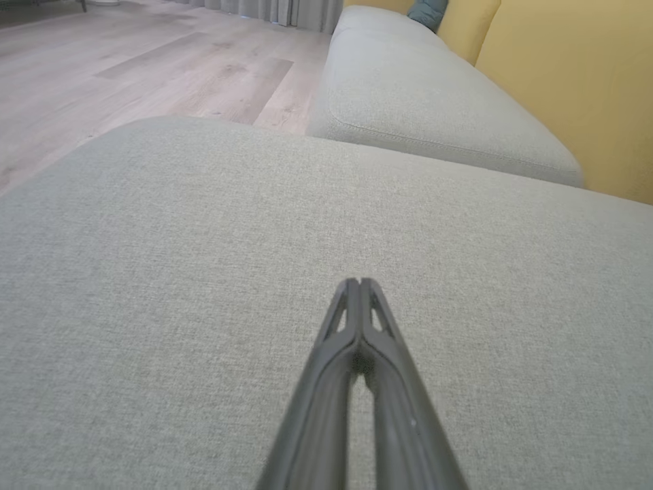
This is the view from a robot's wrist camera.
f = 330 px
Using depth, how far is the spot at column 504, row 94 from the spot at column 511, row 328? The distance is about 91.4 cm.
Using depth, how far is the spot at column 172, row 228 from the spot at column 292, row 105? The distance is about 148.1 cm.
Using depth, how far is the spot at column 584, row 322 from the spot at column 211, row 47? The distance is about 247.7 cm.
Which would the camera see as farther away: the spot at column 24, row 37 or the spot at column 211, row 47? The spot at column 211, row 47 lies farther out.
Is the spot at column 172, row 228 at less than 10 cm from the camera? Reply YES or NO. NO
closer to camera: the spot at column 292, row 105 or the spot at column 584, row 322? I'd say the spot at column 584, row 322.
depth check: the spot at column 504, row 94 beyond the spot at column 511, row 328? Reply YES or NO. YES
